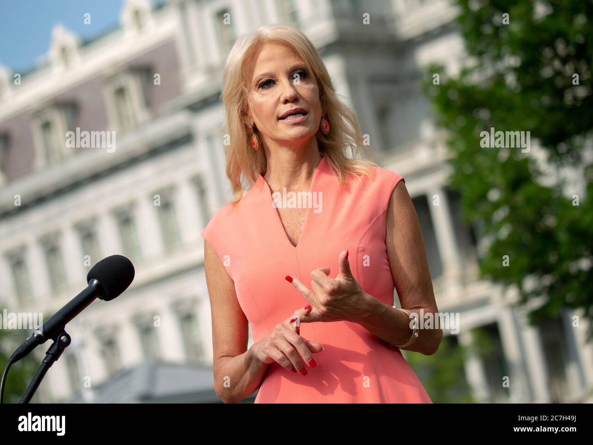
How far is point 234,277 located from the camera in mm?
5879

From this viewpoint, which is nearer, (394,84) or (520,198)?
(520,198)

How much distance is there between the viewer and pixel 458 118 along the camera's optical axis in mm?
30202

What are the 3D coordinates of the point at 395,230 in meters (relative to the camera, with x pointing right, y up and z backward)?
(0.26, -0.02, -5.83)

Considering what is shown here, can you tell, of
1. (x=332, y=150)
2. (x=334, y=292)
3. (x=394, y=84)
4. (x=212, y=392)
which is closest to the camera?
(x=334, y=292)

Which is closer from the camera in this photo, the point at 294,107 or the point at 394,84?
the point at 294,107

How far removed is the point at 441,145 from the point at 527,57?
38996 millimetres

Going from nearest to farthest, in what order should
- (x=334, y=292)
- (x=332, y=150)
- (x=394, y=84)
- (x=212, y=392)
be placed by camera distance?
(x=334, y=292) < (x=332, y=150) < (x=212, y=392) < (x=394, y=84)

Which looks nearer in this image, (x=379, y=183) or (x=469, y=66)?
(x=379, y=183)

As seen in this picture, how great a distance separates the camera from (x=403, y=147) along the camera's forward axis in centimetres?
6900

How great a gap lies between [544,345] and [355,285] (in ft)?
204

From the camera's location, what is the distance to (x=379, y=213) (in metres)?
5.77

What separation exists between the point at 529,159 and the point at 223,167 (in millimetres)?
47013

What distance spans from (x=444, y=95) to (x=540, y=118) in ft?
7.00

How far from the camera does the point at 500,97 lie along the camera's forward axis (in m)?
28.7

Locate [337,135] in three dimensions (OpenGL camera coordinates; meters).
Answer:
(0.12, 0.25, -6.29)

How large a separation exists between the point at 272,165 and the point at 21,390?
1839 inches

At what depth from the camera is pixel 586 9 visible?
2694cm

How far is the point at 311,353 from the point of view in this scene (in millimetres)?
5402

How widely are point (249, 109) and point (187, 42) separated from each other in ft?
229

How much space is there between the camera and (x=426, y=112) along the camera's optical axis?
72124mm

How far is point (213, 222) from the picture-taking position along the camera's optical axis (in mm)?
6066

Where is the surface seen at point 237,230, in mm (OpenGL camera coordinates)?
(-157, -20, -5949)
